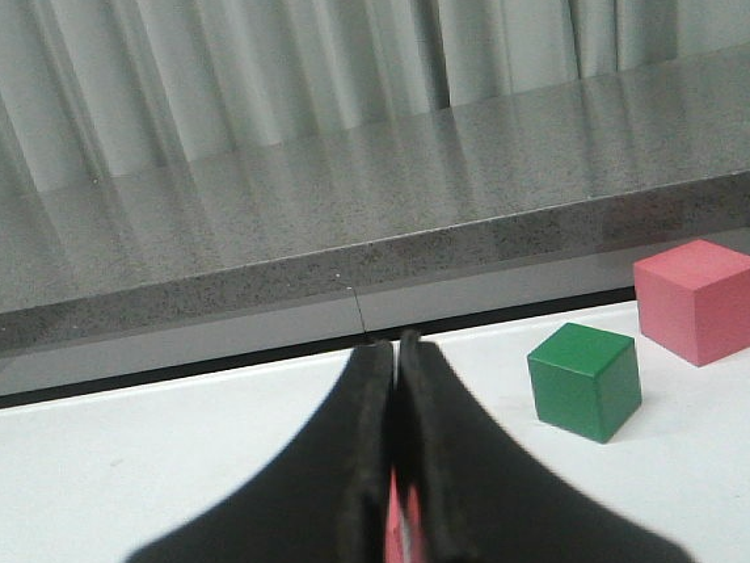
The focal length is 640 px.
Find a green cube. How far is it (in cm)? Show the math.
Location: (584, 369)
Edge pixels: (528, 368), (640, 396)
Size in the image = sqrt((640 - 528)^2 + (396 - 368)^2) = 115 px
Real size: about 7.4 cm
Depth = focal length * real size / size in the image = 640 * 7.4 / 115 = 41.2 cm
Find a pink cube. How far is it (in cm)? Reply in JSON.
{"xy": [700, 290], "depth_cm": 42.8}
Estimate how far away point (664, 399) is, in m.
0.423
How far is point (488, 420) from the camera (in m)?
0.088
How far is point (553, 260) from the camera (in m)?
0.542
